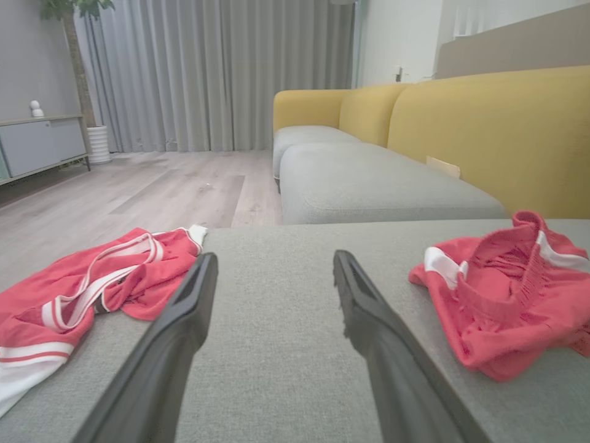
**how far is it pixel (81, 144) to pixel (165, 180)
Use cm.**
~97.5 cm

**Give the depth of pixel (267, 101) relative to the camera. Use cm.**
It's 376.7 cm away.

**Could you figure out which of pixel (522, 259) and pixel (291, 362) is farther away?**
Pixel (522, 259) sits farther back.

**Can you tell if pixel (81, 144) is more than 200 cm away from the camera?**
yes

**Where along the depth axis is pixel (550, 22), counting from the camera? Use cm.**
109.8 cm from the camera.

